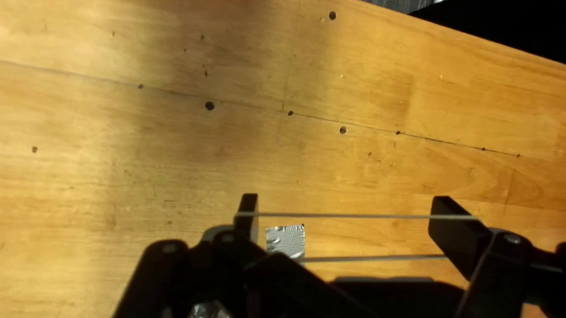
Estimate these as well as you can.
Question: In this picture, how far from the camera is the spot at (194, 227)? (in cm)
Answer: 35.7 cm

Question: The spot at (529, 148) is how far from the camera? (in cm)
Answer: 48.0 cm

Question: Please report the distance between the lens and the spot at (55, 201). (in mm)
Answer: 313 mm

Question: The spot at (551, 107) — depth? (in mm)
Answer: 480 mm

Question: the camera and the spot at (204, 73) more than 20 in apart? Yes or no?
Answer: No

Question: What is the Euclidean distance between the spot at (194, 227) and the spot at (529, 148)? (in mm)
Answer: 486 mm

